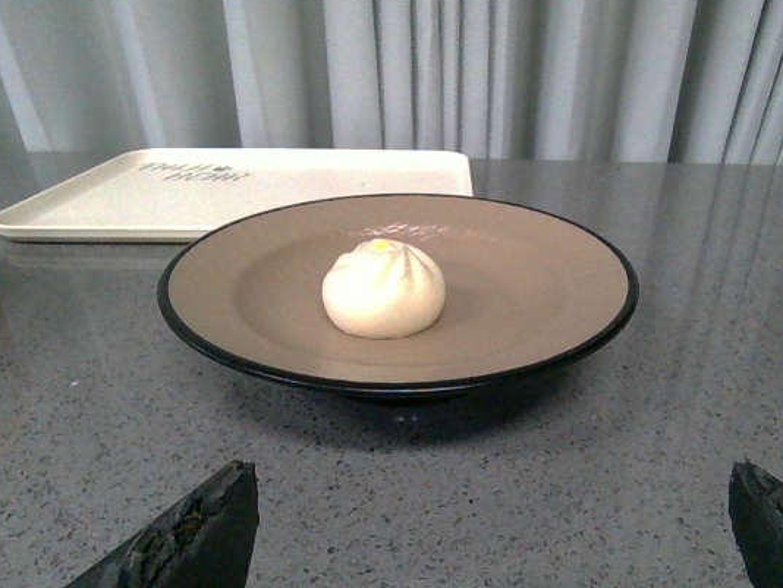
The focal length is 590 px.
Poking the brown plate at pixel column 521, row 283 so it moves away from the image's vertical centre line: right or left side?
left
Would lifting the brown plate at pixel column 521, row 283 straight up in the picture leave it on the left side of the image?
no
